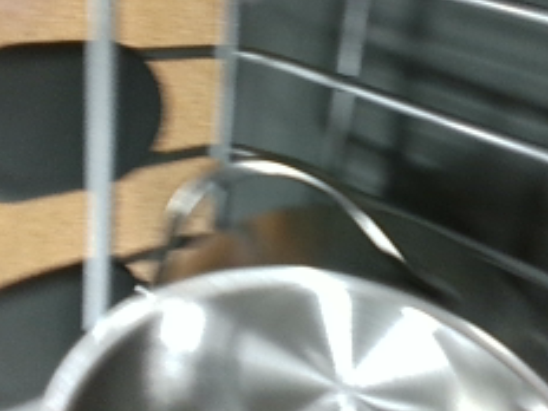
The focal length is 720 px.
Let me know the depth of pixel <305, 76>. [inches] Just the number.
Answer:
8.0
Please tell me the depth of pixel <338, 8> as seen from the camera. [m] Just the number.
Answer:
0.223
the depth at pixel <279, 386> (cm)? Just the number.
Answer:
20.5
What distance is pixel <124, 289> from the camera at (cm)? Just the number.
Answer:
20.9
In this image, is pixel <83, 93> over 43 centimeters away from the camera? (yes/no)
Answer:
No.
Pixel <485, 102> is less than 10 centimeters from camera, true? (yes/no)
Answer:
No.
